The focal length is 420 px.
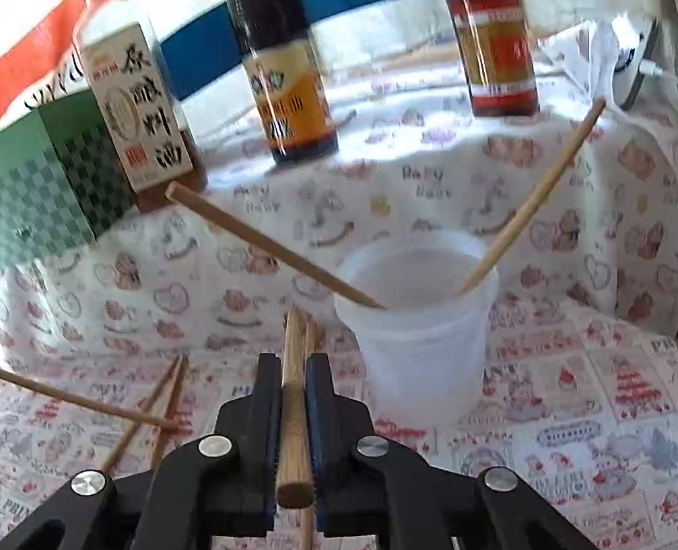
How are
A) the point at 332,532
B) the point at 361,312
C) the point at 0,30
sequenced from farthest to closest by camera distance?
the point at 0,30, the point at 361,312, the point at 332,532

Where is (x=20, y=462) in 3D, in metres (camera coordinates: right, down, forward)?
(-0.293, 0.184, 0.274)

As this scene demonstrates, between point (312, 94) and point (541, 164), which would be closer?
point (541, 164)

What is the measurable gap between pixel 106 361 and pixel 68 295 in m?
0.090

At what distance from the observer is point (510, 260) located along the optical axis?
12.92 inches

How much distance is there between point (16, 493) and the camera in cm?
23.8

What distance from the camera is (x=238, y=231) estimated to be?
0.178 meters

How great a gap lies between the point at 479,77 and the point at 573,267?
0.182 m

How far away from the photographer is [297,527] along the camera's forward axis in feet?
0.688

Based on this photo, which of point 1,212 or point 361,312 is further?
point 1,212

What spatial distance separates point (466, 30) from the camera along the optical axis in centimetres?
28.1

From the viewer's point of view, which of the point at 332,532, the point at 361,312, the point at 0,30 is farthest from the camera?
the point at 0,30

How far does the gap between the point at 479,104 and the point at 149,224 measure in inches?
11.96

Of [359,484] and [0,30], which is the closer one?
[359,484]

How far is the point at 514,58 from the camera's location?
0.280 m

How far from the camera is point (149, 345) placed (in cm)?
39.7

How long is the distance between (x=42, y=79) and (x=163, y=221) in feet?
0.890

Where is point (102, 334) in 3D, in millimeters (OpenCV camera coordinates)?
(-254, 67, 391)

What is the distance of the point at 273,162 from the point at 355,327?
0.200 metres

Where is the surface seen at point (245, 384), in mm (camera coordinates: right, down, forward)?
(-78, 94, 337)

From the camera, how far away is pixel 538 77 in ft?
1.171

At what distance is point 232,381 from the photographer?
343 mm

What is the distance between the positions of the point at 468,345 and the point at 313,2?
0.263 meters
